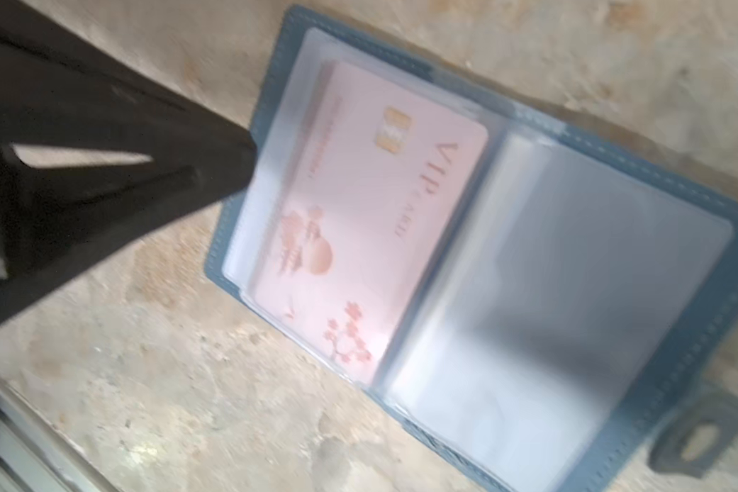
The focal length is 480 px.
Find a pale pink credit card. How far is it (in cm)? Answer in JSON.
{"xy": [390, 154], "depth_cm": 15.3}
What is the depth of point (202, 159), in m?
0.12
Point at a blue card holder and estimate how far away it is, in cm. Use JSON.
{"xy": [598, 269], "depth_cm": 13.4}
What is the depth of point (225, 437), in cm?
21.5
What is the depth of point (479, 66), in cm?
14.7
